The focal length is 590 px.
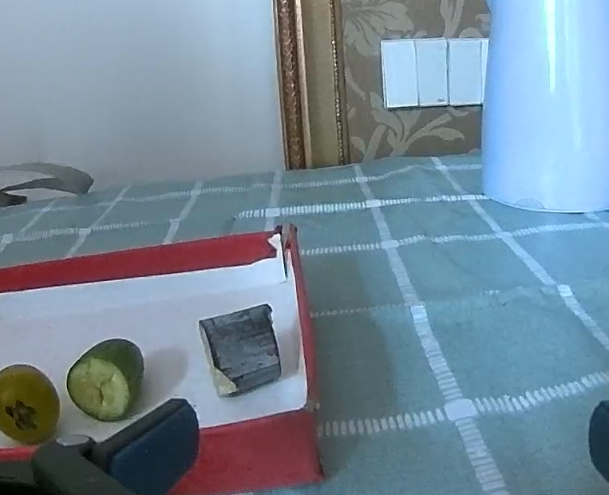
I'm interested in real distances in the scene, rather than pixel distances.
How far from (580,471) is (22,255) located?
482 mm

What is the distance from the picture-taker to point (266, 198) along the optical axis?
0.586m

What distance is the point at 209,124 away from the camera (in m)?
0.831

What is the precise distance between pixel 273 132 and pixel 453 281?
0.527m

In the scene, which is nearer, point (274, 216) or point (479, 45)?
point (274, 216)

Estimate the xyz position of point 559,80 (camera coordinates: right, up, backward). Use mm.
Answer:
(209, 143, -453)

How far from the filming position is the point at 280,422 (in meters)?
0.193

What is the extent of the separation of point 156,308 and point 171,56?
1.816ft

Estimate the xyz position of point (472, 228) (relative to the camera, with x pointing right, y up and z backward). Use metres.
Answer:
(0.131, 0.015, -0.454)

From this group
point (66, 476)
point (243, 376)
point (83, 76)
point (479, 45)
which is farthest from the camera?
point (83, 76)

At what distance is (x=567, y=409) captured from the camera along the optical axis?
226 mm

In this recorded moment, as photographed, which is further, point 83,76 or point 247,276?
point 83,76

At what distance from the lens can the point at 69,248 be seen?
0.501m

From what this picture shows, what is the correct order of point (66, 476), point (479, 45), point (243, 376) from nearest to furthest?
point (66, 476) → point (243, 376) → point (479, 45)

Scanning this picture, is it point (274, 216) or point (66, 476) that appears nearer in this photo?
point (66, 476)

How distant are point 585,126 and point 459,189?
139mm

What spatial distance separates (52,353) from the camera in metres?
0.311

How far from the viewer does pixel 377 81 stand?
0.741 metres

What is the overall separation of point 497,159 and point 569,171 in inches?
2.72

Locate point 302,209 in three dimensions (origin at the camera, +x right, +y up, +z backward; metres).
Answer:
(-0.002, 0.034, -0.532)

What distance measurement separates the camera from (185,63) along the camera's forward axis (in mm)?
804

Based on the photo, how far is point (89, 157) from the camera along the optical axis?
839 mm

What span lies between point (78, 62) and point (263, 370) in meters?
0.702
